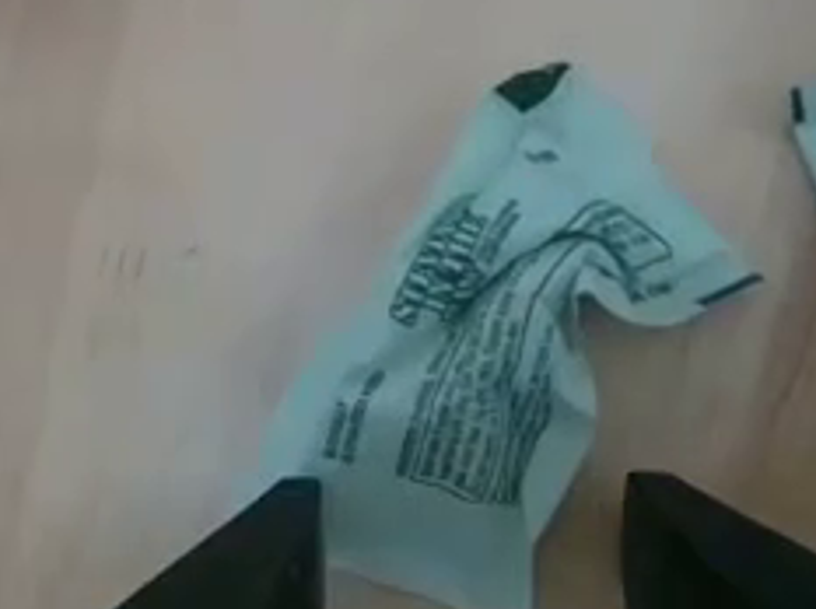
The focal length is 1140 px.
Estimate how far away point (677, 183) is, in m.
0.109
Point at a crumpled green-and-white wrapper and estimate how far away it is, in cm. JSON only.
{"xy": [485, 348], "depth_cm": 10.3}
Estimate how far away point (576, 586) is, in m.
0.105
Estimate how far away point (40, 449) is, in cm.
11.3
